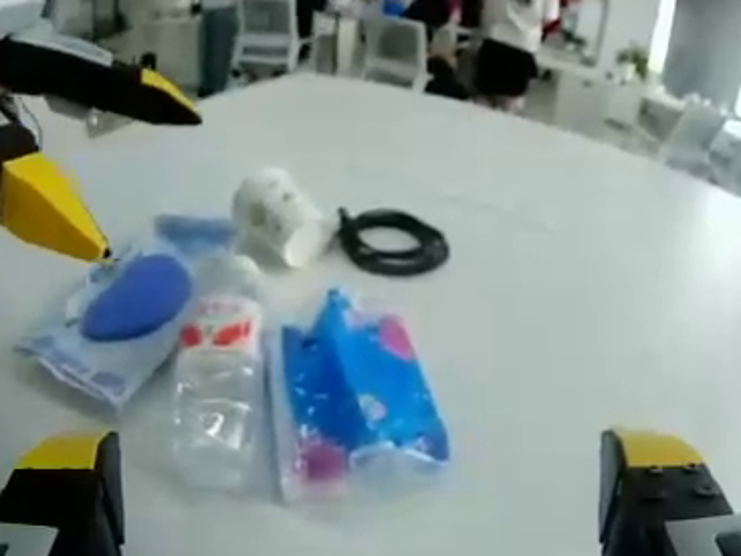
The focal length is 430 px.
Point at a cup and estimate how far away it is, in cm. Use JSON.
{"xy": [275, 217], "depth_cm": 37.9}
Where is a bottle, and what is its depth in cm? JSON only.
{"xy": [217, 411], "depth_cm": 21.3}
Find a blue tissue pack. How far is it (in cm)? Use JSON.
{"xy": [356, 425], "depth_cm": 21.3}
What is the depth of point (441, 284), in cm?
39.4
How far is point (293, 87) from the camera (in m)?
1.030
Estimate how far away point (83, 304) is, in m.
0.306
